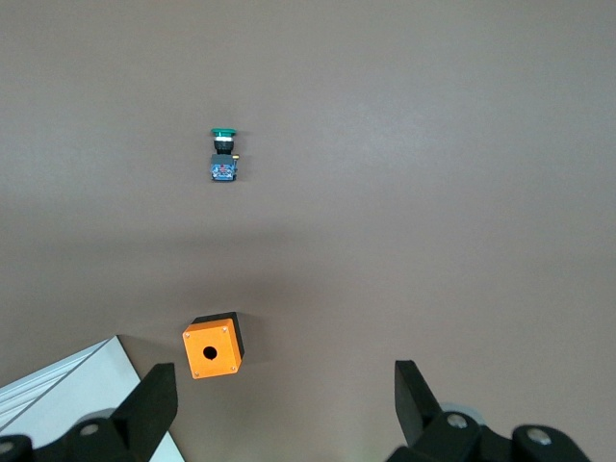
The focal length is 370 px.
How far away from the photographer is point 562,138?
1.882 feet

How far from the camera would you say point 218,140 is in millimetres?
560

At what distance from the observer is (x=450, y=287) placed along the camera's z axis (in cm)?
61.6

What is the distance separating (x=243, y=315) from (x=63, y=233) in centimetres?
32.9

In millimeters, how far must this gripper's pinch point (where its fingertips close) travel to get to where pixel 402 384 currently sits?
52

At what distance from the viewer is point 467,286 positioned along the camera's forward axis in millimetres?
615

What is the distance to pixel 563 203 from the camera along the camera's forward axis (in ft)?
1.934

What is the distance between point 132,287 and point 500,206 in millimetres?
621

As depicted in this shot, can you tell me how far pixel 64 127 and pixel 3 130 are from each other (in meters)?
0.097

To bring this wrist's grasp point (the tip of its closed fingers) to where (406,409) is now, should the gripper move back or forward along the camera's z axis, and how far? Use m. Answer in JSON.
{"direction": "back", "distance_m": 0.032}

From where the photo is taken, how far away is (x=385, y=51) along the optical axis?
55.9cm

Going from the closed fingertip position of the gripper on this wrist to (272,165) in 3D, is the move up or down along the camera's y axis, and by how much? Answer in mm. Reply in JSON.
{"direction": "up", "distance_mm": 166}

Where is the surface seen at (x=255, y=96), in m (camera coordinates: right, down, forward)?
(-0.085, -0.210, 0.573)

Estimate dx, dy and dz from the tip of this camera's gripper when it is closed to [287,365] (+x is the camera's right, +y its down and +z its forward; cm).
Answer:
(-2.9, 17.0, 48.0)

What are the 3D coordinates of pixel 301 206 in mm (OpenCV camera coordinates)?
(-14, -42, 599)

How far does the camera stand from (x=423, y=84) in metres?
0.565

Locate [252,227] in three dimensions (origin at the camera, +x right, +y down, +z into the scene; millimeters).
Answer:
(-94, -8, 606)

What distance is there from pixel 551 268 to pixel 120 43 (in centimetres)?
77.1

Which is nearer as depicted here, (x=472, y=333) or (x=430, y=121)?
(x=430, y=121)

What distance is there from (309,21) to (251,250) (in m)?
0.363

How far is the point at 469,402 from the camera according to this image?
25.54 inches

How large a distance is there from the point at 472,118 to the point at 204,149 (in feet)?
1.377

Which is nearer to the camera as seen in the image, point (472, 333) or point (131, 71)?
point (131, 71)

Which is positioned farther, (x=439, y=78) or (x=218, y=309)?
(x=218, y=309)

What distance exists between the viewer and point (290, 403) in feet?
2.152
